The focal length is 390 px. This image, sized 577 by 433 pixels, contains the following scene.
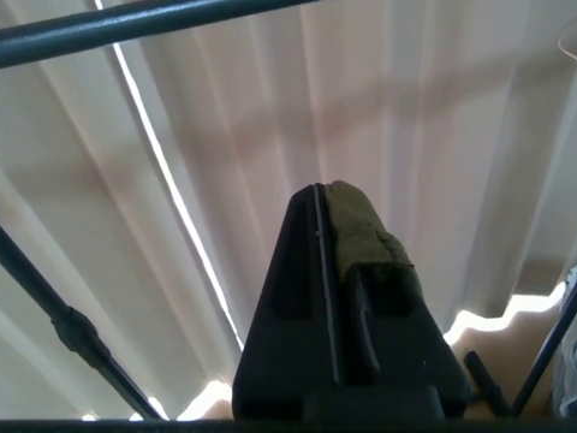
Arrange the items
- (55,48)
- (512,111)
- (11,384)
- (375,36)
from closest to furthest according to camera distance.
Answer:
(55,48), (375,36), (512,111), (11,384)

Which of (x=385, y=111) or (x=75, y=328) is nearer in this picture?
(x=75, y=328)

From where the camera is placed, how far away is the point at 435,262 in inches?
34.61

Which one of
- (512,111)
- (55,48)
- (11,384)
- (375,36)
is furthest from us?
(11,384)

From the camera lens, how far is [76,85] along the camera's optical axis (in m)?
0.514

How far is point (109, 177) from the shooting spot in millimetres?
613

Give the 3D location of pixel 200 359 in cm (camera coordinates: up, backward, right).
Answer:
(-35.0, -95.7, -21.6)

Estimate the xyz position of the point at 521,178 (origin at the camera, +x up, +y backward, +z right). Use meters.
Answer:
(0.077, -0.773, 0.473)

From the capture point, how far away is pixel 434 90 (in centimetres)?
61.9

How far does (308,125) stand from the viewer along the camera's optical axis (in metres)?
0.613

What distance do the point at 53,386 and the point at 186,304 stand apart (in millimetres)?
420

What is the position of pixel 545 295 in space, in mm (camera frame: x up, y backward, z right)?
(-219, -1054, 714)

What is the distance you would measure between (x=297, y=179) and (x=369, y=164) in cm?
12.6

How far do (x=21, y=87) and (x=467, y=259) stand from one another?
34.50 inches

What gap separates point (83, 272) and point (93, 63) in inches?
13.91

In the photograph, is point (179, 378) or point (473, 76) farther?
point (179, 378)

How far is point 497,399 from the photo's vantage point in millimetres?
914

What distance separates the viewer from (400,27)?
21.11 inches

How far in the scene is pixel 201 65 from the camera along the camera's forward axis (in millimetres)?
527

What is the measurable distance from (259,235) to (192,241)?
0.125 m

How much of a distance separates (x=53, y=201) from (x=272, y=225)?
0.353 meters

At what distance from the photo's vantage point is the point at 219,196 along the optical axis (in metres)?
0.655

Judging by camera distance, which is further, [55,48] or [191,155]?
[191,155]
